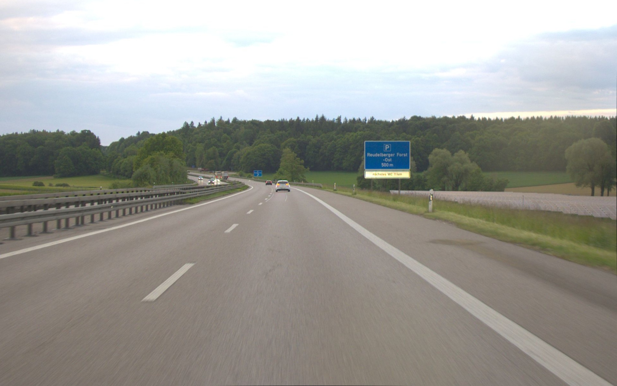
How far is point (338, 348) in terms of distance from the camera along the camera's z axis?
32.2 ft

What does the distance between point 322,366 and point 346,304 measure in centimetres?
442

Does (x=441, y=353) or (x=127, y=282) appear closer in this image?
(x=441, y=353)

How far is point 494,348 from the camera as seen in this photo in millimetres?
9855

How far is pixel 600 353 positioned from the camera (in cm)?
963

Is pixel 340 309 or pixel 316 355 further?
pixel 340 309

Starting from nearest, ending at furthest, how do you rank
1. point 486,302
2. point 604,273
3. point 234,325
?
1. point 234,325
2. point 486,302
3. point 604,273

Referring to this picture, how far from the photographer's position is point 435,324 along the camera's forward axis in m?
11.5

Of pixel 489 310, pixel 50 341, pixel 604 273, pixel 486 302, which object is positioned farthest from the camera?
pixel 604 273

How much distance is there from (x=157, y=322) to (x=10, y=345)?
2.02 metres

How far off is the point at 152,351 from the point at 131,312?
109 inches

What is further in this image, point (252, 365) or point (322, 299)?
point (322, 299)

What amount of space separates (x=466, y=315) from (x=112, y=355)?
451 cm

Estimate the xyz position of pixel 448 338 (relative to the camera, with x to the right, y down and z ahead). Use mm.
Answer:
(1352, 1405, 10447)

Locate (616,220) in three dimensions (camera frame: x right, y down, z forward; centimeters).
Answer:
(737, 73, 2614)

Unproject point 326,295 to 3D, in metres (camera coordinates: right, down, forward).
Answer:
(0.25, 1.36, 14.23)

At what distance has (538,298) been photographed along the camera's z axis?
13.8m

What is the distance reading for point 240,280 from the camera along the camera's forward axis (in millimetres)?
16220

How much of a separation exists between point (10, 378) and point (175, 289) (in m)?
6.54

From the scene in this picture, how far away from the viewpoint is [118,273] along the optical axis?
57.8 ft

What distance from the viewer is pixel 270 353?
31.2 ft

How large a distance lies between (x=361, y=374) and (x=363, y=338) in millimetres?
1848

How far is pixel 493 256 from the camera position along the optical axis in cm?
2088
